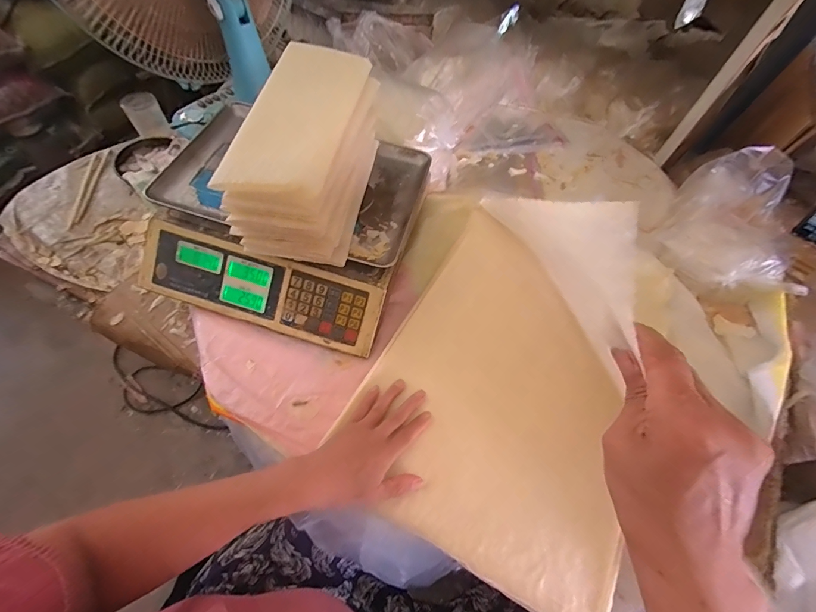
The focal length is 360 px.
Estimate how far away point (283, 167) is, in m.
0.393
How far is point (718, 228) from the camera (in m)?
0.561
